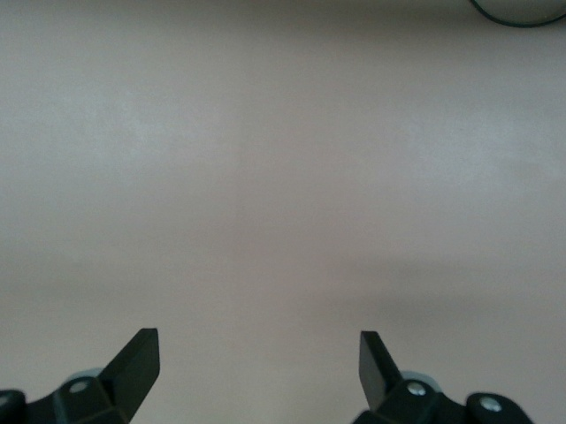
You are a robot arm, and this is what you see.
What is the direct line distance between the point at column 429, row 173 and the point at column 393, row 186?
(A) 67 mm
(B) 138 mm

(A) 67 mm

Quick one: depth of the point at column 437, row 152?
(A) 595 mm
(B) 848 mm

(A) 595 mm

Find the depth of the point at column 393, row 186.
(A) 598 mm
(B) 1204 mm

(A) 598 mm

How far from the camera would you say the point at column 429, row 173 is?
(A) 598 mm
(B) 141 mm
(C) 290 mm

(A) 598 mm

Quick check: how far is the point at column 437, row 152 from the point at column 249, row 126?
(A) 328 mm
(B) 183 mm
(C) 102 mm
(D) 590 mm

(A) 328 mm

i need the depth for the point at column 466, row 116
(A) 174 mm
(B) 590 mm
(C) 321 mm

(B) 590 mm

